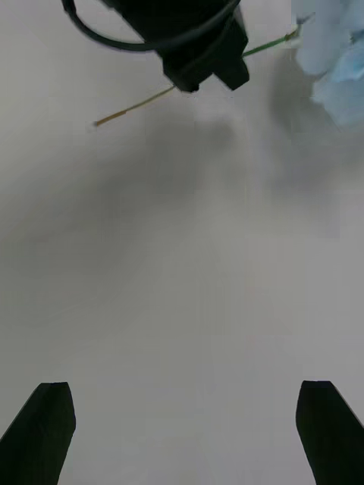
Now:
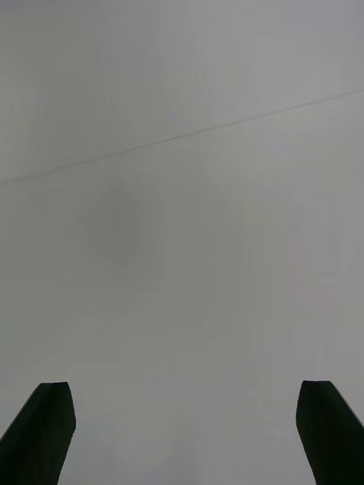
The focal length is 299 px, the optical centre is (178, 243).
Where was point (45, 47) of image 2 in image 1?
[55, 120]
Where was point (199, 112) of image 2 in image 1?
[193, 174]
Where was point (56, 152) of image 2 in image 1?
[63, 212]
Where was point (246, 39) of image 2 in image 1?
[232, 110]
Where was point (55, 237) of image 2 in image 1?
[62, 291]
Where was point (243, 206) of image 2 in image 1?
[236, 258]
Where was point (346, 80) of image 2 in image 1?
[322, 143]
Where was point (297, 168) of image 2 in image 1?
[283, 222]
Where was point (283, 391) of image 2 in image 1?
[283, 439]
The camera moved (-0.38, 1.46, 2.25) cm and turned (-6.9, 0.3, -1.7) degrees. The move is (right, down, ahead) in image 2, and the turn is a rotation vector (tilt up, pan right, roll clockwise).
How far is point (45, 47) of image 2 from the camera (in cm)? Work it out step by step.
Same point in image 1: (55, 120)
Lens distortion: too large to triangulate
Estimated depth ≈ 32.4 cm
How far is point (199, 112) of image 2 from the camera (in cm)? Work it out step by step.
Same point in image 1: (193, 174)
Lens distortion: small
With the camera's turn undone = (193, 174) rotated by (6.9, -0.3, 1.7) degrees = (195, 135)
Parallax in y = 135 − 112 = 23 px
Pixels from centre = 135 − 243 = -108 px
Depth = (focal length × move down − pixels from centre × move ahead) / parallax = (299 × 1.46 − (-108) × 2.25) / 23 = (436.54 − (-243)) / 23 = 679.54 / 23 = 29.5 cm
